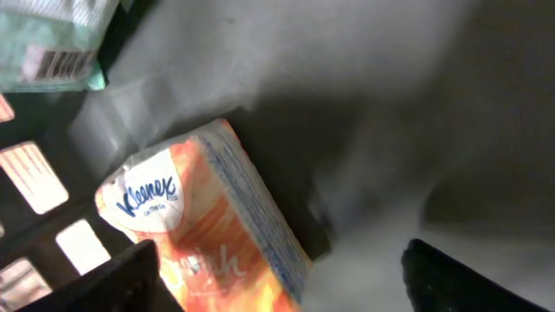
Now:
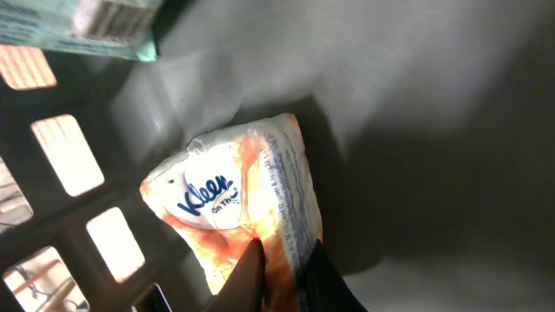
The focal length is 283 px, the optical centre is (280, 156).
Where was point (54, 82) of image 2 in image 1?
[13, 116]
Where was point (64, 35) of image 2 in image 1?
[17, 80]
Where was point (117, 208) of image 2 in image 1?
[83, 220]
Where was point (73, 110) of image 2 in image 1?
[34, 138]
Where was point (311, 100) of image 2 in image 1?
[241, 111]
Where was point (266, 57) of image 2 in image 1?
[198, 78]
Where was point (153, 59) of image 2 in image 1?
[102, 87]
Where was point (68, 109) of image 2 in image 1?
[31, 137]
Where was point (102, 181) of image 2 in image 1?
[67, 198]
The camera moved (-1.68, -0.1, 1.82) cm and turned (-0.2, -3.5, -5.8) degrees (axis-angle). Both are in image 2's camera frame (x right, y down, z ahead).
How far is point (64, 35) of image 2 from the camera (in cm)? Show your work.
Match in image 1: (17, 80)
Lens distortion: small
Without the rotation = (17, 80) rotated by (0.2, 3.5, 5.8) degrees = (56, 59)
Disparity in y = 59 - 35 = 24 px
Pixels from centre = 59 - 156 = -97 px
Depth = (focal length · move down - pixels from centre · move ahead) / disparity = (283 · (-0.1) - (-97) · 1.82) / 24 = (-28.3 - (-176.54)) / 24 = 148.24 / 24 = 6.2 cm
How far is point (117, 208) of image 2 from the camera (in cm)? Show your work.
Match in image 1: (83, 220)
Lens distortion: small
Without the rotation = (83, 220) rotated by (0.2, 3.5, 5.8) degrees = (103, 198)
Disparity in x = 103 - 117 = -14 px
Pixels from centre = 103 - 280 = -177 px
Depth = (focal length · move right - pixels from centre · move ahead) / disparity = (283 · (-1.68) - (-177) · 1.82) / (-14) = (-475.44 - (-322.14)) / (-14) = -153.3 / (-14) = 11.0 cm
